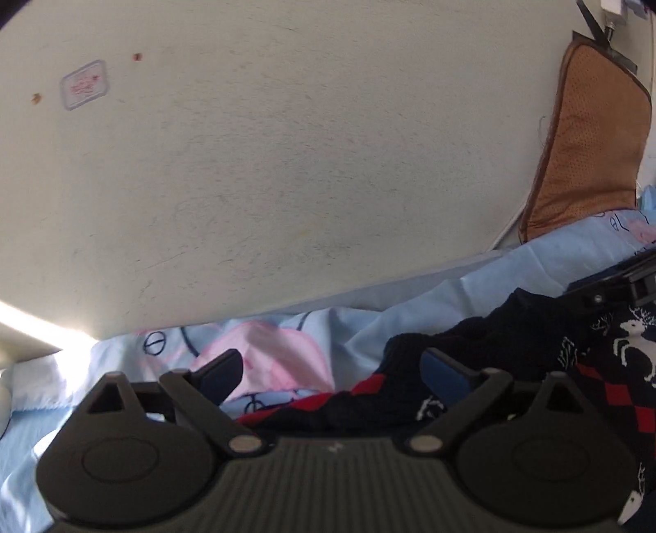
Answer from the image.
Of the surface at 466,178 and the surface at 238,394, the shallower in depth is the surface at 238,394.
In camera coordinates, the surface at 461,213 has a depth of 259 millimetres.
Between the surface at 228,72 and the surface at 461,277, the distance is 242 millimetres.
